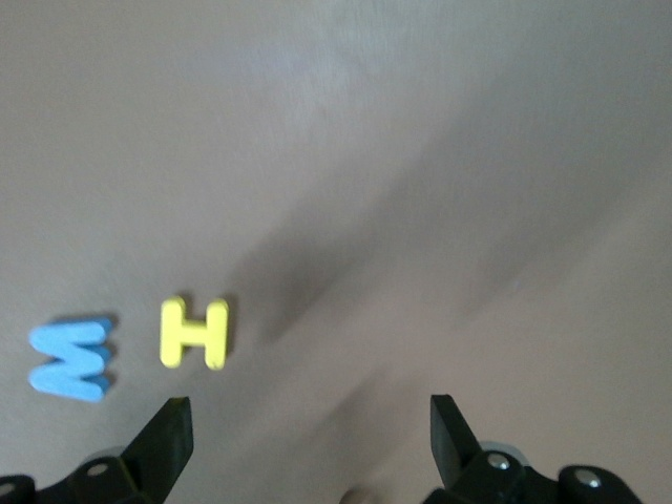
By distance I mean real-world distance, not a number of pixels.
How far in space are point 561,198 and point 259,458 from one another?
0.681 feet

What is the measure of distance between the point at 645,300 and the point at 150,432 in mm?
252

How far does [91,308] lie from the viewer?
189 mm

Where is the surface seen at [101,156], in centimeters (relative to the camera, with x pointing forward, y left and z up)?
(17.9, 10.5, 4.3)

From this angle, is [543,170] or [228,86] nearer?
[228,86]

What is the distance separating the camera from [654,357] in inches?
9.14

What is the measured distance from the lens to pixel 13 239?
180mm

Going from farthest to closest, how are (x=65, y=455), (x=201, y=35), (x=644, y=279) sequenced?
(x=644, y=279) → (x=65, y=455) → (x=201, y=35)

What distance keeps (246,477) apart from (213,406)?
4.4 cm

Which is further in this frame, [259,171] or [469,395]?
[469,395]

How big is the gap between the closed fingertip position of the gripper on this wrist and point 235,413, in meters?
0.06

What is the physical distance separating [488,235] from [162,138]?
163mm

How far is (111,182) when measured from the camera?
181 mm

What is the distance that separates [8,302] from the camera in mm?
184

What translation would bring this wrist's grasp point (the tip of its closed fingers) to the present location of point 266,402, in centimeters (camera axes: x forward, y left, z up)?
(4.4, 2.6, -1.7)

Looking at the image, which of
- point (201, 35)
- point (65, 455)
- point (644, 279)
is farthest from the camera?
point (644, 279)

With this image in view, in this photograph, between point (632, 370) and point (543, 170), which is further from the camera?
point (632, 370)

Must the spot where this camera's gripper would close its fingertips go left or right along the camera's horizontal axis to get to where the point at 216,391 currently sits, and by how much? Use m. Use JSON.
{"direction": "left", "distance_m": 0.050}

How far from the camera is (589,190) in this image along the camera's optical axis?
0.688ft

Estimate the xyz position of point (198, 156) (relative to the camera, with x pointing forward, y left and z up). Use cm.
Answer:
(18.4, 6.3, 4.4)

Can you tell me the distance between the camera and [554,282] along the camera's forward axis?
8.52 inches

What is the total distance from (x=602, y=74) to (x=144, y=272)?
243 mm

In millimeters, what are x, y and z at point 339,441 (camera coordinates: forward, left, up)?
(217, -1, -101)

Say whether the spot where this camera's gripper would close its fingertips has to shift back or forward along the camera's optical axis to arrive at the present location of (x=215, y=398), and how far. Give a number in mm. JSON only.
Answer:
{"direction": "forward", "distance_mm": 41}

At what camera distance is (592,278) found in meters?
0.22

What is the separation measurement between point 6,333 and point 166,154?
0.11 metres

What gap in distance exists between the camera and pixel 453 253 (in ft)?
0.68
